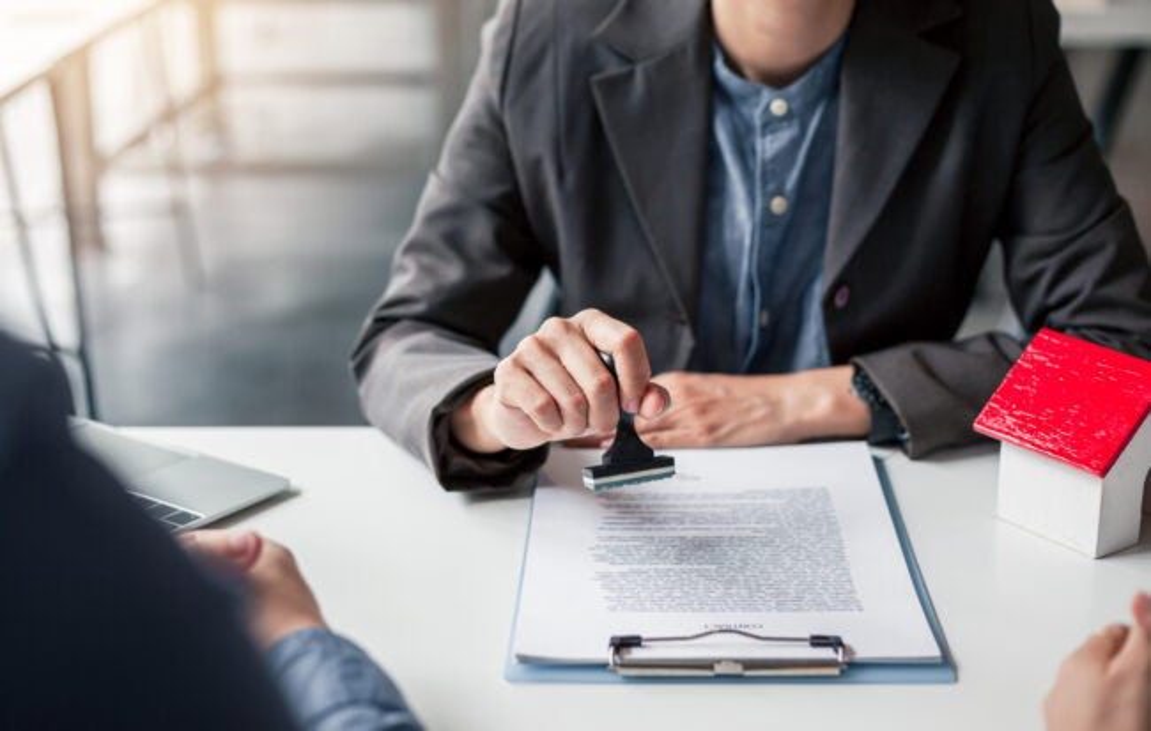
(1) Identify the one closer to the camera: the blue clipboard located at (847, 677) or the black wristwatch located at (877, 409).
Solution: the blue clipboard
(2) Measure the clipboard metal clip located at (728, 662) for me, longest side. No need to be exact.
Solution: 12 centimeters
